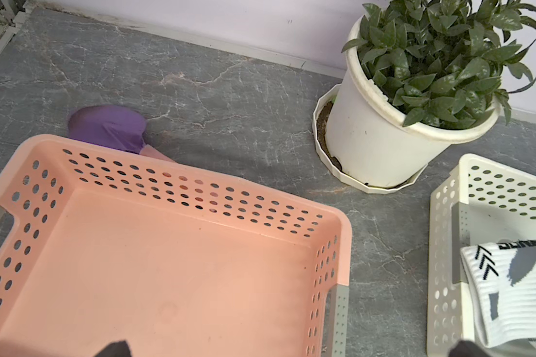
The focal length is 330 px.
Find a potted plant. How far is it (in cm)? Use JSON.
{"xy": [423, 94], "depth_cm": 29.9}
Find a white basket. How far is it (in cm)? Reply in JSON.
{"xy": [513, 206], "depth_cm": 42.7}
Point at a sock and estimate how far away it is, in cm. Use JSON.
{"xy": [520, 276], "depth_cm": 32.5}
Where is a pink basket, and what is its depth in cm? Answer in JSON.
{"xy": [181, 260], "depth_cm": 33.9}
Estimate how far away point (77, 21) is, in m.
0.457
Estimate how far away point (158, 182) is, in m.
0.321
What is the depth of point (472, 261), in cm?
31.0
